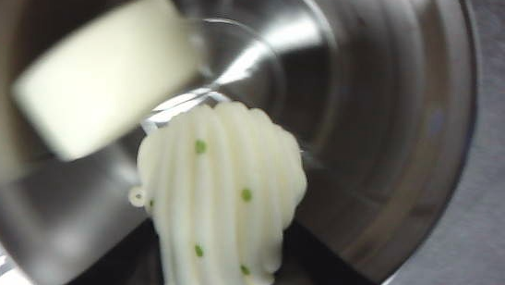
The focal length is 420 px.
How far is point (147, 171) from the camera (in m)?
0.112
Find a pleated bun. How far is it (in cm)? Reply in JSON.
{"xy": [223, 216], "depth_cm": 10.1}
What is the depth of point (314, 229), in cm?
16.9
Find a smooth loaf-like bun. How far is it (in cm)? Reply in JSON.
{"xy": [103, 78], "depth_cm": 13.7}
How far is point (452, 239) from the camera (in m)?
0.273
